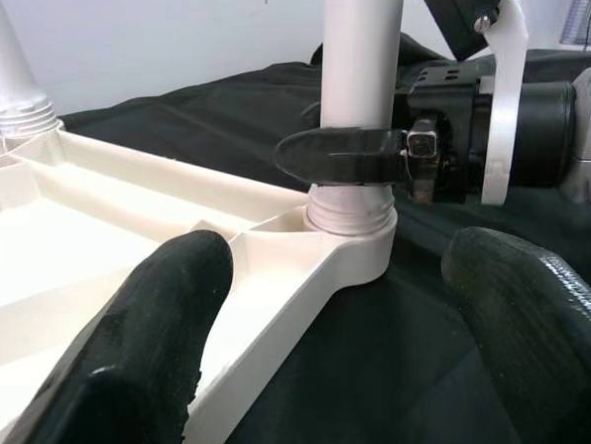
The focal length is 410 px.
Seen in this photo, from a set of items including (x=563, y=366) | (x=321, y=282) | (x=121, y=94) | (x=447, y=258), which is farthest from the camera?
(x=121, y=94)

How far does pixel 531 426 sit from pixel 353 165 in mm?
120

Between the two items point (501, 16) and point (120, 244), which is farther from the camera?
point (120, 244)

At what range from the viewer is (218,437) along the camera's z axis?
0.484 feet

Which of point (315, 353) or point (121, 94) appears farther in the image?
point (121, 94)

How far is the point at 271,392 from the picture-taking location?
17.2 centimetres

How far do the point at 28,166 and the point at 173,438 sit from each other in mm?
313

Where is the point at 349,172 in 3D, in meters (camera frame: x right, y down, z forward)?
(0.023, -0.021, 0.172)

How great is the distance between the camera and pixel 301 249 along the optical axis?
0.21m

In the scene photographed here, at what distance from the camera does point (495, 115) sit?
159 mm

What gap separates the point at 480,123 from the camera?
163 millimetres

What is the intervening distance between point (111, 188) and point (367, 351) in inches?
8.47

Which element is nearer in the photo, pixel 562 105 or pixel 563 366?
pixel 563 366

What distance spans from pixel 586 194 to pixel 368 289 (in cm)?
11.1

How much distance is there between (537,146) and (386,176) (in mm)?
61

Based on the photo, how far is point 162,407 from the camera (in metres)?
0.06

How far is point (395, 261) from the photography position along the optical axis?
23.9cm

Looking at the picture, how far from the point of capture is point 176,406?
0.07 m

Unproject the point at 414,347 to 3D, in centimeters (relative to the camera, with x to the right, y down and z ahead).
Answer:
(5.8, 6.0, 19.2)

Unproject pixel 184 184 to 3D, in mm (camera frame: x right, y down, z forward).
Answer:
(-73, -25, 267)

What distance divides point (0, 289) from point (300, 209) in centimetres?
17.2

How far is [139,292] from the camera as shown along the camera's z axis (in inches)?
2.78

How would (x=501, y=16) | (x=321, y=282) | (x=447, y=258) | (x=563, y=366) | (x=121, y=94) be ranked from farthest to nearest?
1. (x=121, y=94)
2. (x=321, y=282)
3. (x=501, y=16)
4. (x=447, y=258)
5. (x=563, y=366)
